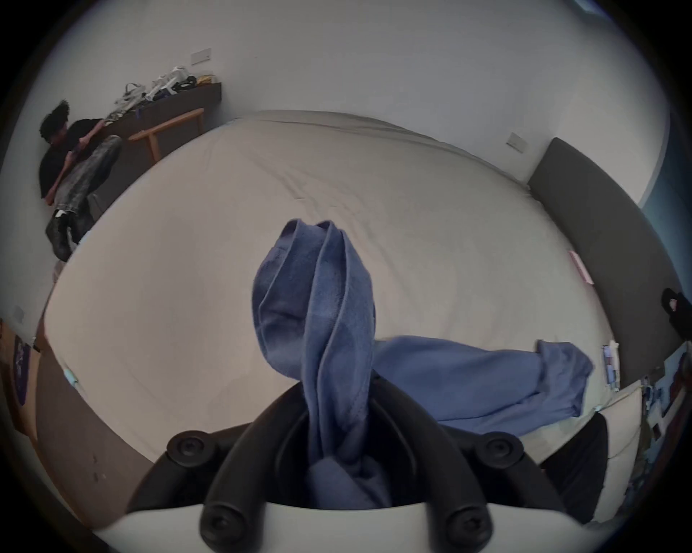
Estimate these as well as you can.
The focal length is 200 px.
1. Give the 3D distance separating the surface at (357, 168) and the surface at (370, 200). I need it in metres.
approximately 0.166 metres
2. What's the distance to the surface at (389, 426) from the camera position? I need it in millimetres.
approximately 60 millimetres
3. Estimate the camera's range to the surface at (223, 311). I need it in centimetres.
approximately 23.4 centimetres
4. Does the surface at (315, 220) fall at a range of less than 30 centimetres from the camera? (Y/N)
N
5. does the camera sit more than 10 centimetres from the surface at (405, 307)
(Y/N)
Y
